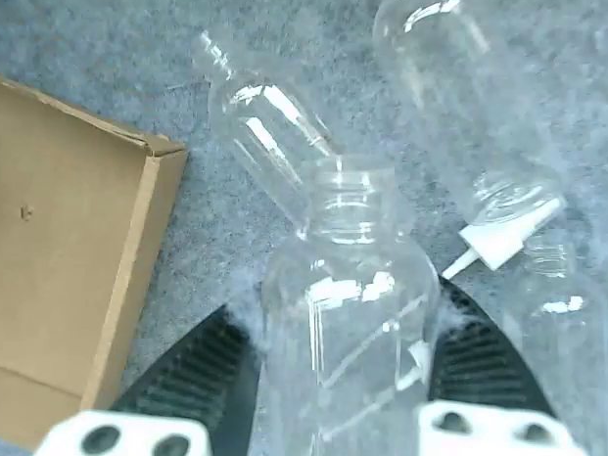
| the spot at pixel (x=422, y=199)–the held bottle at (x=345, y=385) distance | 11.6 cm |
| the spot at pixel (x=380, y=74)–the spot at pixel (x=67, y=44) distance | 13.5 cm |
| the spot at pixel (x=13, y=186)–the spot at pixel (x=389, y=107) distance | 17.6 cm |
| the spot at pixel (x=286, y=372)–the spot at pixel (x=114, y=195) distance | 13.2 cm |
| depth reading for the spot at pixel (x=67, y=44) | 18.9 cm |
| closer: the held bottle at (x=345, y=385) or the spot at pixel (x=422, y=199) | the held bottle at (x=345, y=385) |
| the spot at pixel (x=389, y=107) distance from lens | 19.5 cm |
